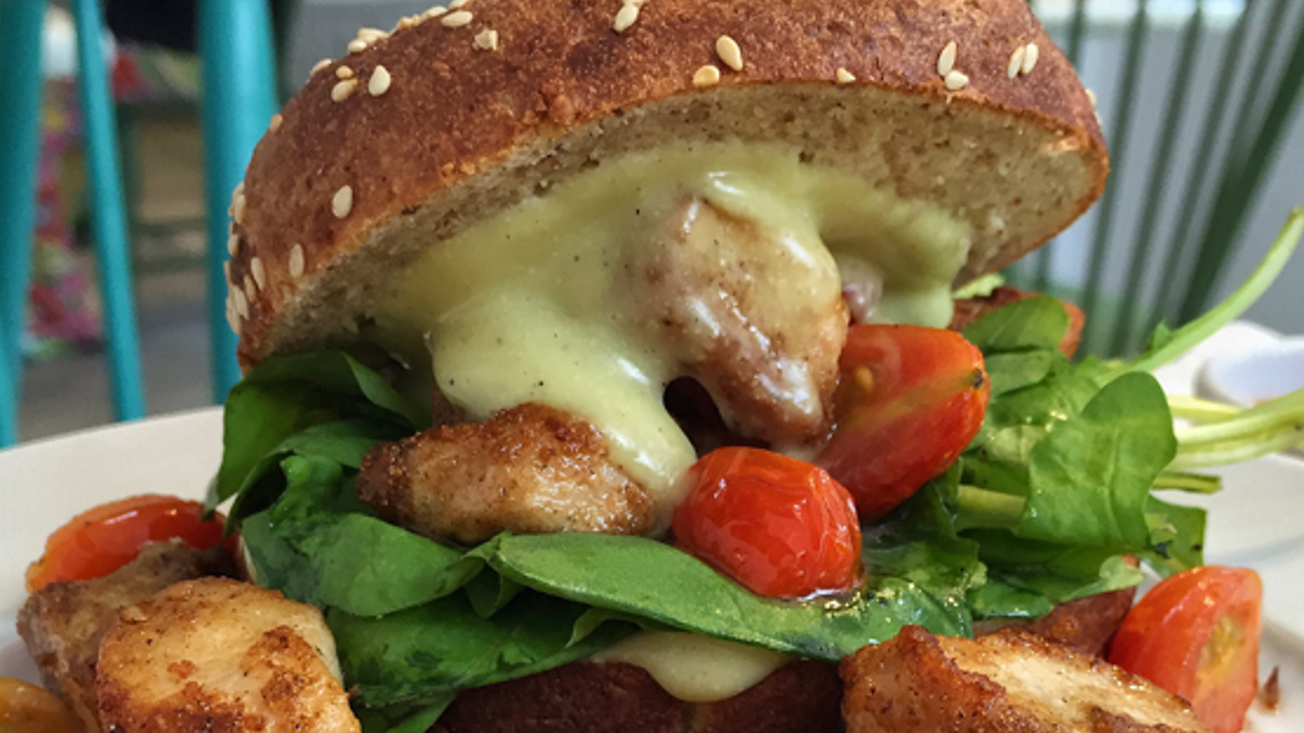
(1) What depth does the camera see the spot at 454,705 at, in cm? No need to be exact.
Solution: Its depth is about 24 centimeters.
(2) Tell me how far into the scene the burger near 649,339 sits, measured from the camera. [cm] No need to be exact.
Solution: 24 centimeters from the camera.
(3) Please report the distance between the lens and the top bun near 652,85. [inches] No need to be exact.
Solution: The top bun near 652,85 sits about 9 inches away.
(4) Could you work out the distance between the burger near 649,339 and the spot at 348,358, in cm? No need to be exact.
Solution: The distance is about 4 centimeters.
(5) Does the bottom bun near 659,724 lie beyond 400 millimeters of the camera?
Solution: No
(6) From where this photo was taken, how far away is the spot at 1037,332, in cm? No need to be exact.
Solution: 29 centimeters or so.
